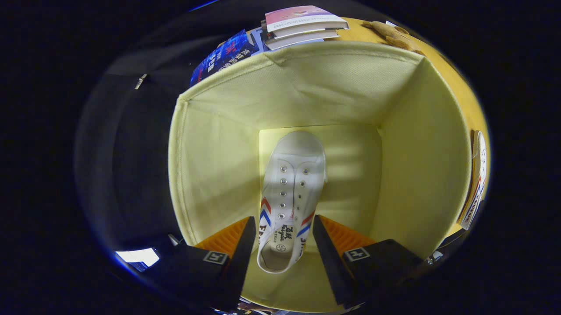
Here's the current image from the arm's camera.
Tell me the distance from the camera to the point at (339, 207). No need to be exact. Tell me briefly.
8 inches, roughly.
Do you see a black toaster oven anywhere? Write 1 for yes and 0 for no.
0
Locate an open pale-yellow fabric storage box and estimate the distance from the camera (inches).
(219, 175), 7 inches
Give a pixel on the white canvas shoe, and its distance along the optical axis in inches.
(291, 175), 7 inches
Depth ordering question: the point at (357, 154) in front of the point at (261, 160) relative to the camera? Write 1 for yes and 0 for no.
1
